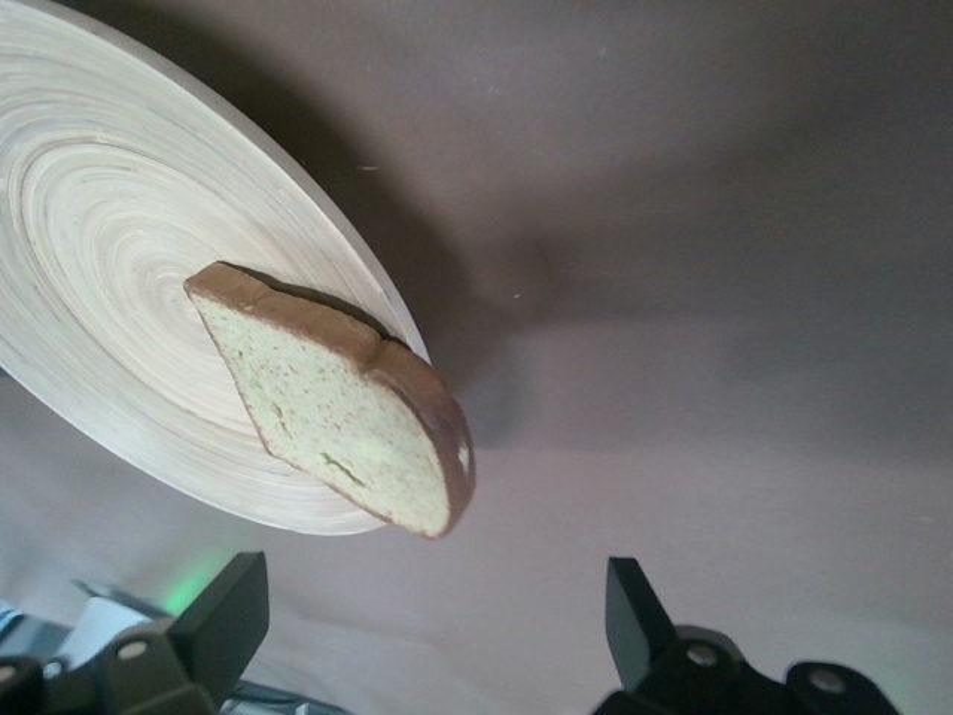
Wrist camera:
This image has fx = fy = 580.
What translation, sideways and vertical only, points the jaws at the bread at 346,405? No need to be exact.
left by 4 centimeters; up by 3 centimeters
What's the camera's distance to the bread at 346,405? No need to be exact.
23 centimeters
